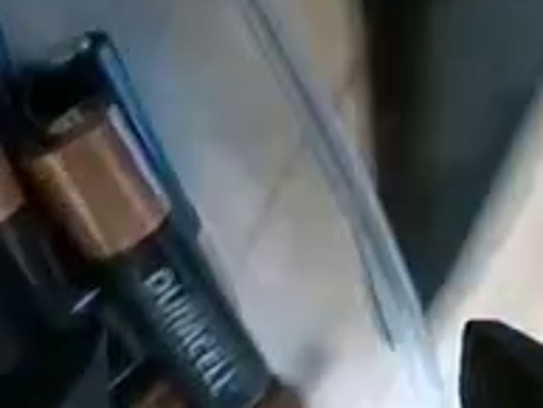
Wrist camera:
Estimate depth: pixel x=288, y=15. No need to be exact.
15 centimeters
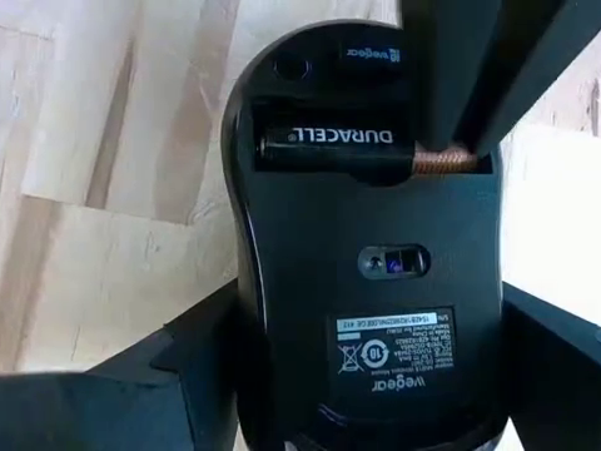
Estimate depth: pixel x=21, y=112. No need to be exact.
11 centimeters
